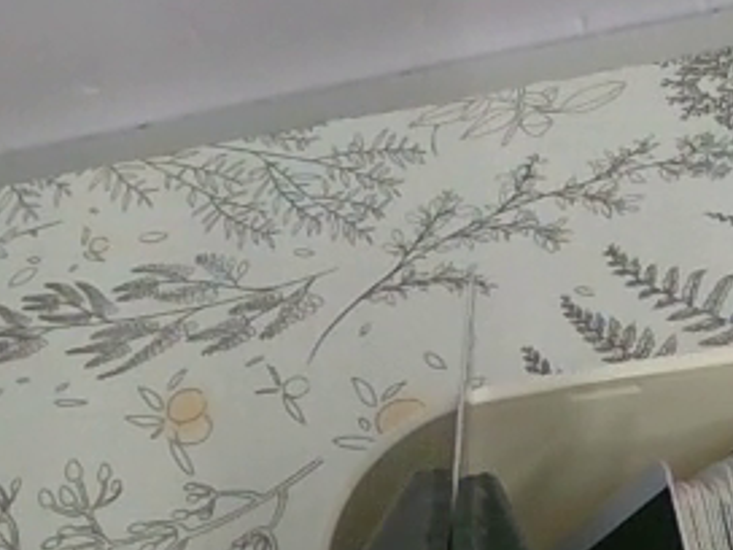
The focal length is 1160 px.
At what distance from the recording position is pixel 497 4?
36.3cm

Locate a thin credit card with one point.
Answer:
[459, 397]

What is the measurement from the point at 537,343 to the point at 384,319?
0.042m

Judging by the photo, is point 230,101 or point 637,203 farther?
point 230,101

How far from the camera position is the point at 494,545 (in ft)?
0.367

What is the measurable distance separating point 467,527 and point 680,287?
0.186m

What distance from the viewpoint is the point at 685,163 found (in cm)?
31.6

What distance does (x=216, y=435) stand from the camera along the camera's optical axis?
0.971ft

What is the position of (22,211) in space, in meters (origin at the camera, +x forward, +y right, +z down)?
(0.362, -0.102, -0.018)

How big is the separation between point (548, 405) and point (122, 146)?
0.216m

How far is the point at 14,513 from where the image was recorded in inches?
11.65

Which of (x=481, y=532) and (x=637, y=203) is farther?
(x=637, y=203)

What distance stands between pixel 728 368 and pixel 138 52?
244mm

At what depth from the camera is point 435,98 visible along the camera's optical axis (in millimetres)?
353

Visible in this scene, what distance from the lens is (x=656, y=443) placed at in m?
0.190

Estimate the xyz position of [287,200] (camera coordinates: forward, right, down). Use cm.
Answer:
(34.0, -2.2, -2.1)

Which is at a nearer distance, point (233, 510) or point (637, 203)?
point (233, 510)

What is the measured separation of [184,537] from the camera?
280 millimetres
